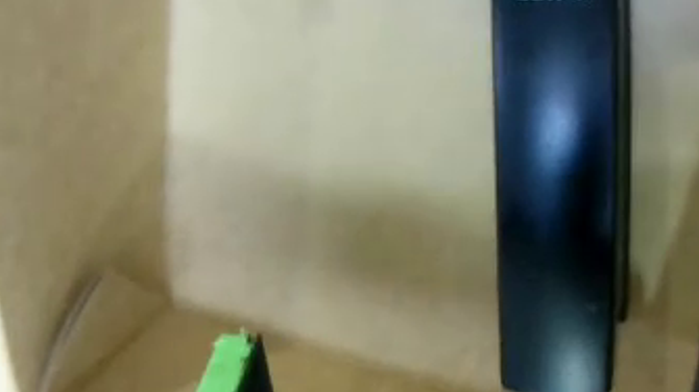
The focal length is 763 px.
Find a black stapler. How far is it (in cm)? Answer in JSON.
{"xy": [560, 176], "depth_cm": 16.9}
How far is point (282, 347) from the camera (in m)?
0.251
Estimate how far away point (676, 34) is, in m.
0.188
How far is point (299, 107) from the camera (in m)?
0.221
